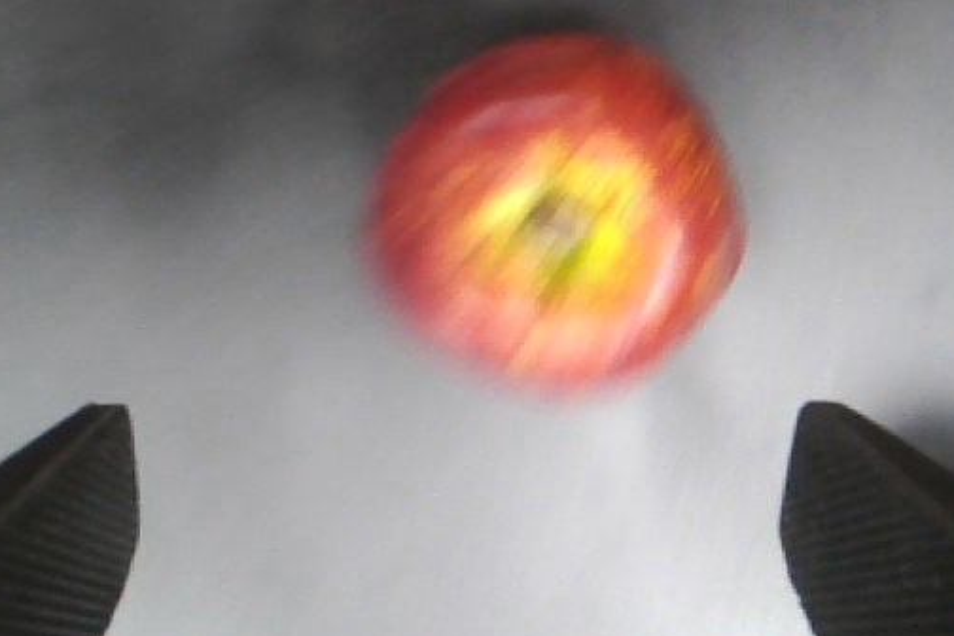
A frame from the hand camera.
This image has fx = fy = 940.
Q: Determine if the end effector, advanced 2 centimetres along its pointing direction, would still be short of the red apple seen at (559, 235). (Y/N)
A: Y
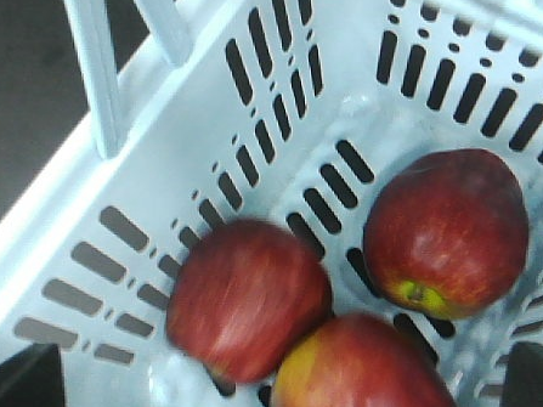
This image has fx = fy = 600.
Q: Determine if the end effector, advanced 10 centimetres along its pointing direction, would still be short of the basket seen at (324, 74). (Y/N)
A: Y
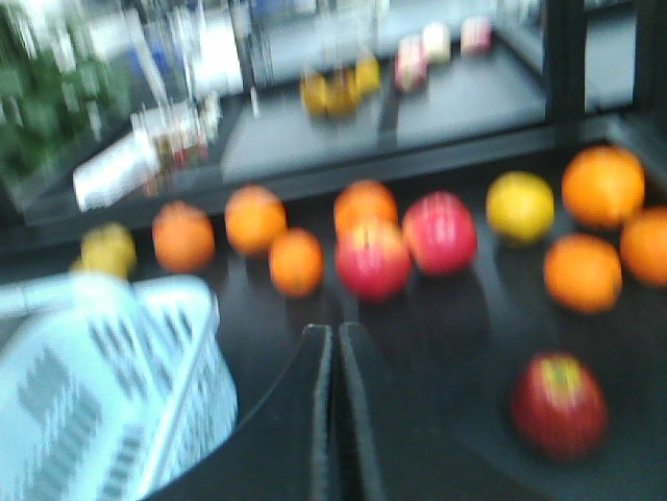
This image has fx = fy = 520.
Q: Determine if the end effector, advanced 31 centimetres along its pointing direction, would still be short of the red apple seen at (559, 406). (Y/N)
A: N
